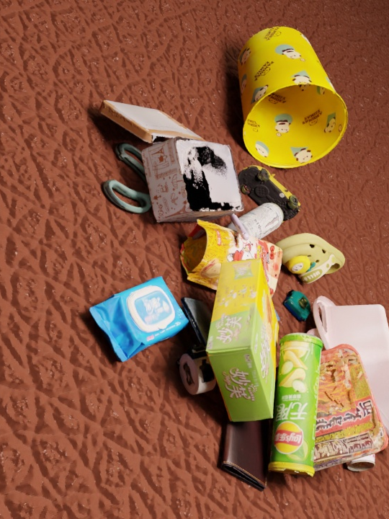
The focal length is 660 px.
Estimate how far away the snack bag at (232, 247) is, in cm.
118.0
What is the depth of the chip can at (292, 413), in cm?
105.2
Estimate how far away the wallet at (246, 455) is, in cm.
102.7
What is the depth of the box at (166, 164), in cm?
116.2
